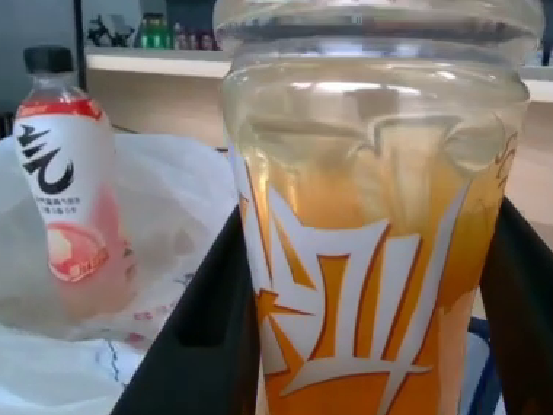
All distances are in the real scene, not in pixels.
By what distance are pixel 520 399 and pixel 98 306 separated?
1.256ft

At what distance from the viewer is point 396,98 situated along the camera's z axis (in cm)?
7.2

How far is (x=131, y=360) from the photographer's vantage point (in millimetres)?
309

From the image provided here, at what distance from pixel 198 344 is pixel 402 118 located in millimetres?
51

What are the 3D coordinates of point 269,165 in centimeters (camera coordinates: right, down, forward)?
(-0.1, -0.7, 7.7)

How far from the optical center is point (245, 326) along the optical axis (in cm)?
8.5

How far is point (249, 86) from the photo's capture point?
7.8cm

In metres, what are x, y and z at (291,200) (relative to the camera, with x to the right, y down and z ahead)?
(0.002, -0.001, 0.077)

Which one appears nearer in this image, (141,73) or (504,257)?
(504,257)

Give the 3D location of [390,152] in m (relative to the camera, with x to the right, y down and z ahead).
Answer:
(0.017, -0.008, 0.072)

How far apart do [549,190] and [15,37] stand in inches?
28.60

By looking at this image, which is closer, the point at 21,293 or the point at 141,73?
the point at 21,293

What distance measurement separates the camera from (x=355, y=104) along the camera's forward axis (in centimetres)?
7.1

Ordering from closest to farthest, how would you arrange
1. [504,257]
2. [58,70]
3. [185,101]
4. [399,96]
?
[399,96]
[504,257]
[58,70]
[185,101]

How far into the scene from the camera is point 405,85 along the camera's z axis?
72mm

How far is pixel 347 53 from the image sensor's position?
7.5 centimetres

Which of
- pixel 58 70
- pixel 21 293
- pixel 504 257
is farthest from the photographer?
pixel 21 293

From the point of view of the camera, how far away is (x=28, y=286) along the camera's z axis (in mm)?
444

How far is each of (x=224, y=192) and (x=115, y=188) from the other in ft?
0.35

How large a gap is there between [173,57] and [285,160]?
2.022ft

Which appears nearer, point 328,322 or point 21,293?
point 328,322

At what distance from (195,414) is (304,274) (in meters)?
0.03

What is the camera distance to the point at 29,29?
703 millimetres
